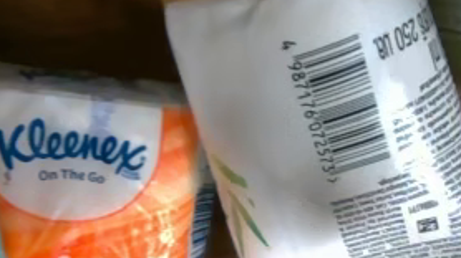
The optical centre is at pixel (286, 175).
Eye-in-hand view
Question: Give the 3D coordinates of the barcode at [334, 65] relative to the camera origin, in cm, with the axis convention x right, y down, z forward.
Answer: (0.8, -1.9, 9.3)

